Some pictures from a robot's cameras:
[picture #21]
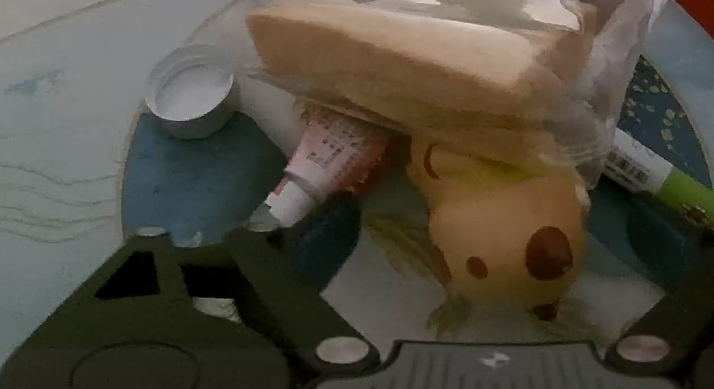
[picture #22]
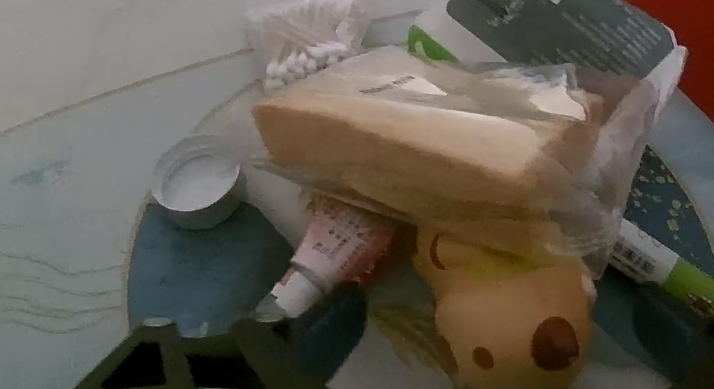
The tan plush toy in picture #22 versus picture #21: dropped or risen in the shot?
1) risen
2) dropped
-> 2) dropped
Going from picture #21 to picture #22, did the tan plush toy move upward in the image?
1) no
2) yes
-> 1) no
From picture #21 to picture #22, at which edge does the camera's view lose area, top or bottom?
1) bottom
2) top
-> 1) bottom
